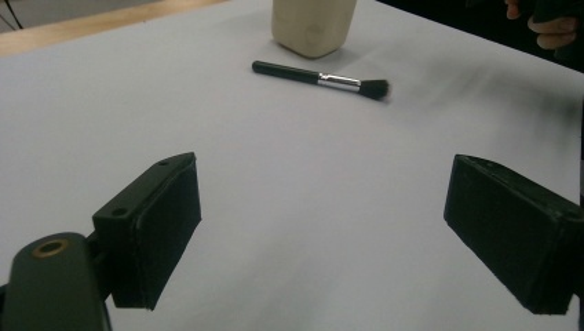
the point at (300, 200) camera depth: 212 millimeters
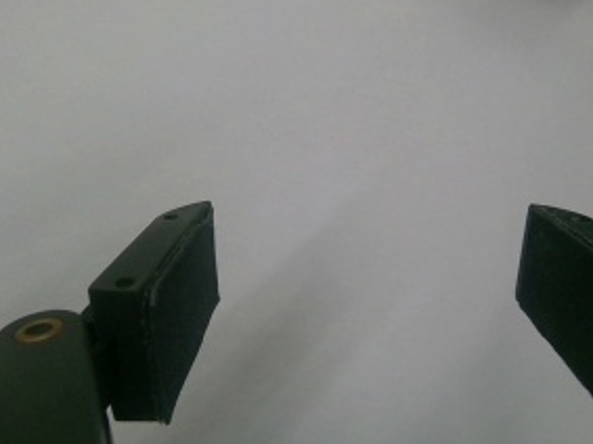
the point at (55, 51) camera depth: 194 millimeters
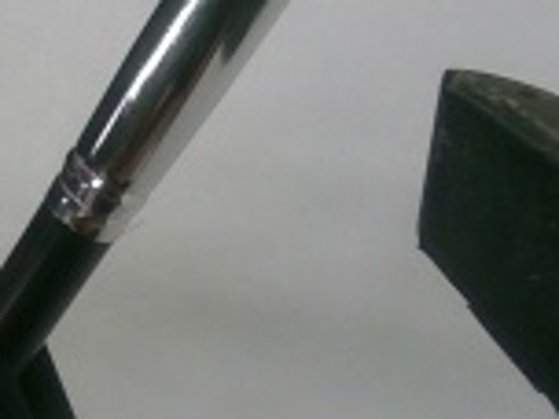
the point at (299, 222) camera depth: 231 millimeters
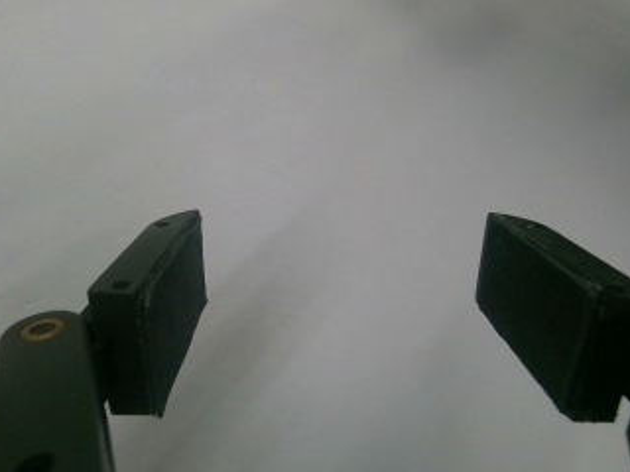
the point at (140, 156) camera depth: 162 millimeters
